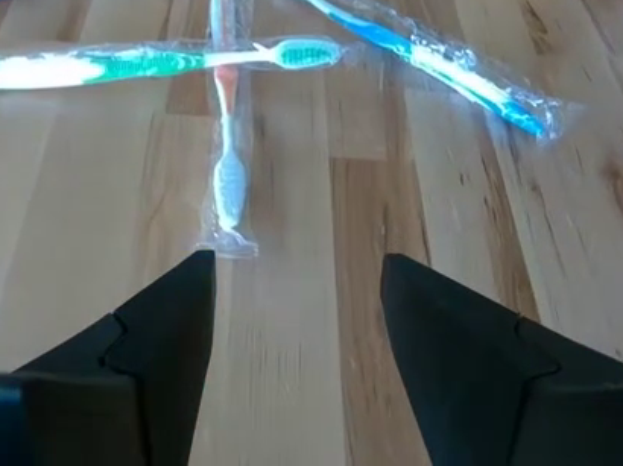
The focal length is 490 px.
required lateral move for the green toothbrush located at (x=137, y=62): left
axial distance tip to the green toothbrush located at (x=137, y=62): 15.3 centimetres
